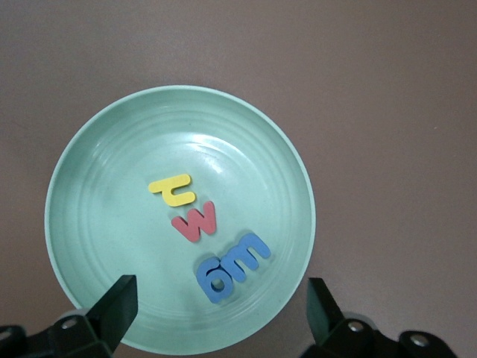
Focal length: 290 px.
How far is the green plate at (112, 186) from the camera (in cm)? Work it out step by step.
Real size ≈ 19.9 cm
Edges: (73, 137), (288, 300)
Apparent size = √((288 - 73)² + (300 - 137)²) = 270 px
Depth = focal length × real size / apparent size = 290 × 19.9 / 270 = 21.4 cm
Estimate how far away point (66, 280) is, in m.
0.21
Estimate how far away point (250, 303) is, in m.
0.23
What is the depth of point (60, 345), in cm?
9.4
